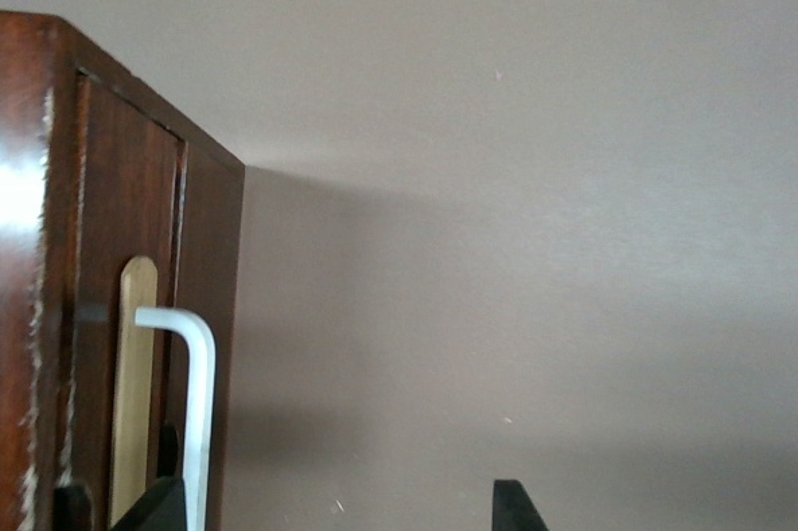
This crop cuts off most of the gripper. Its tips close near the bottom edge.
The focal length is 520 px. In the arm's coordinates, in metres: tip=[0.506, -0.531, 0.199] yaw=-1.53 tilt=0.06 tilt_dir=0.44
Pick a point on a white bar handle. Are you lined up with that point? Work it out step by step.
White bar handle: at (194, 410)
Where the gripper would land: (364, 387)
Offset right in the picture: about -0.063 m
Offset up in the picture: about 0.020 m, ignoring height (the point only appears below the landing spot because of the viewpoint)
Picture right, in the arm's axes = (cos(yaw), sin(yaw)) = (cos(-1.53), sin(-1.53)) = (0.041, -0.999)
Picture up, in the arm's axes = (-sin(yaw), cos(yaw)) = (0.999, 0.041)
Move = offset right * picture right + offset up * picture up = -0.063 * (0.041, -0.999) + 0.020 * (0.999, 0.041) = (0.017, 0.064) m
New position = tip + move = (0.506, -0.531) + (0.017, 0.064) = (0.523, -0.467) m
Length of the move = sqrt(0.017^2 + 0.064^2) = 0.066 m
Lined up (within 0.02 m)? 0.066 >= 0.02, so no
